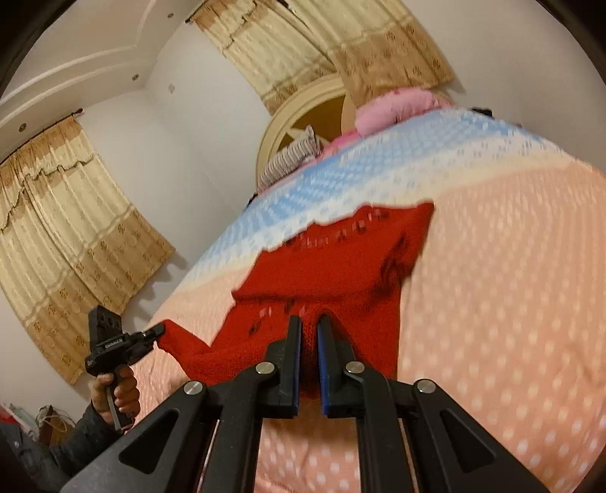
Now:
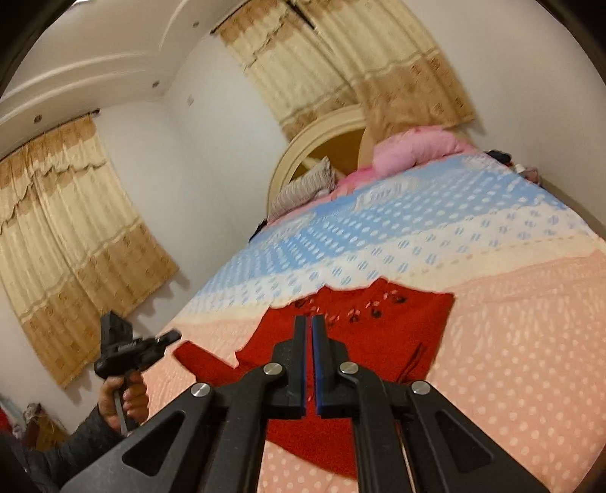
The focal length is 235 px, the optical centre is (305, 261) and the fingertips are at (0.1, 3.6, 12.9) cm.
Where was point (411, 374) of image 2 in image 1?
[398, 262]
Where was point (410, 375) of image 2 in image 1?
[398, 262]
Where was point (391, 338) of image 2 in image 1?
[376, 244]
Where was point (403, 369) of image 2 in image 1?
[389, 256]
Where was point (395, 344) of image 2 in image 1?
[380, 247]
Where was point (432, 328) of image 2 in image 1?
[415, 231]
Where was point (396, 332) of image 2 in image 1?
[381, 239]
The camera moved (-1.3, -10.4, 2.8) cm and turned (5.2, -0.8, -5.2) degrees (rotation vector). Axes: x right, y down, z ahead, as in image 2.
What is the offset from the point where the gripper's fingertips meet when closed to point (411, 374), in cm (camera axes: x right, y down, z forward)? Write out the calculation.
Same point in image 1: (398, 262)
Lens distortion: too large to triangulate
Estimated depth ≈ 24.5 cm
Right of the camera ≈ 13.1 cm
Down from the camera ≈ 13.9 cm
From the fingertips = (right, down, depth) - fingertips = (13.1, 13.9, 24.5) - (0.1, 3.6, 12.9) = (13.0, 10.3, 11.6) cm
Is that point where the fingertips would close? no
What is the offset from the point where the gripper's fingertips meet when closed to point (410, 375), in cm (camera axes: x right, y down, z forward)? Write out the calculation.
Same point in image 1: (398, 262)
Lens distortion: too large to triangulate
Estimated depth ≈ 24.3 cm
Right of the camera ≈ 13.0 cm
Down from the camera ≈ 14.0 cm
From the fingertips = (right, down, depth) - fingertips = (13.0, 14.0, 24.3) - (0.1, 3.6, 12.9) = (12.9, 10.4, 11.4) cm
Is that point where the fingertips would close? no
